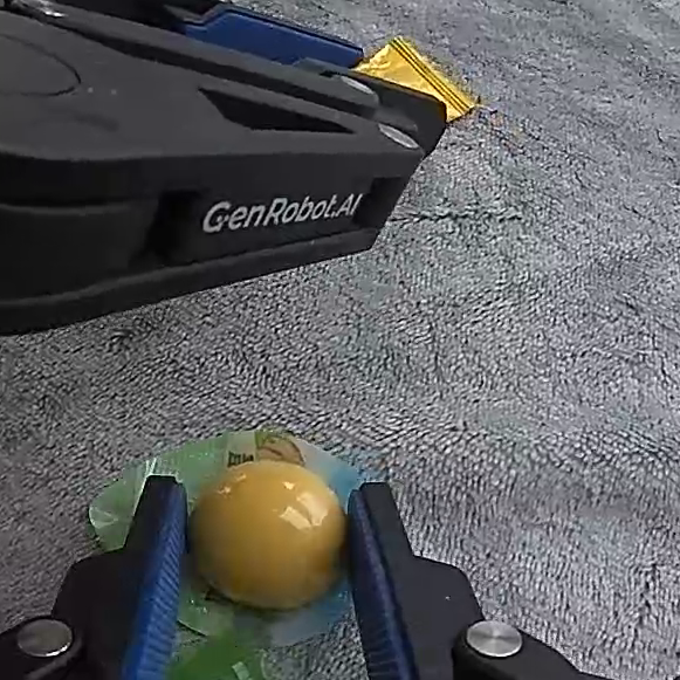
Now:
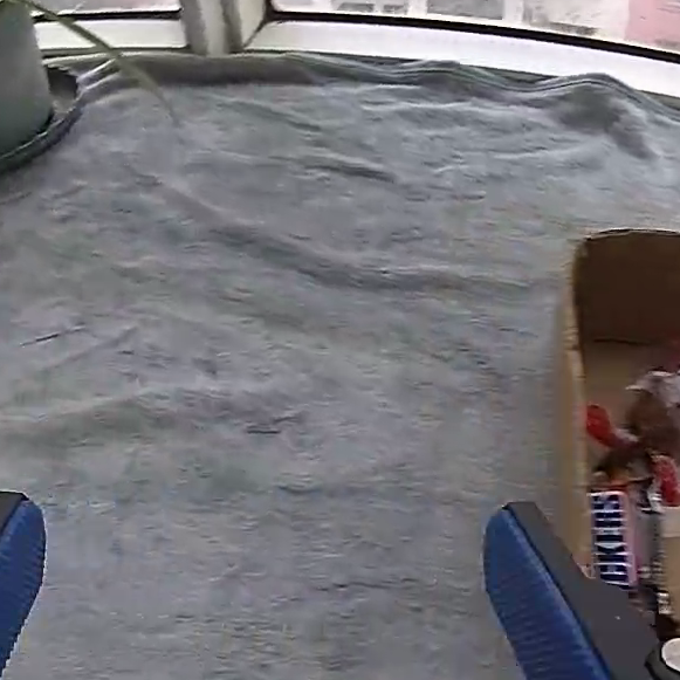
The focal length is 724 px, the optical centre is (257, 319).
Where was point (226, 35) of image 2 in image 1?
out of view
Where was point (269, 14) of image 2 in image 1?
out of view
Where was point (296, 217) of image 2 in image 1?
out of view
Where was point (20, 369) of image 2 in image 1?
[379, 283]
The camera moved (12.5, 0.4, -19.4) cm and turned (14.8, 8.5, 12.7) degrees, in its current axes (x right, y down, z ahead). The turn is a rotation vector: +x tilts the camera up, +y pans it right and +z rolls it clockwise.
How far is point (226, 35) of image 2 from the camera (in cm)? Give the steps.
In image 1: out of view, so can't triangulate
Depth by eye ≈ 52.2 cm
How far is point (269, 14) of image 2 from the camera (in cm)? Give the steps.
In image 1: out of view, so can't triangulate
Depth by eye ≈ 53.8 cm
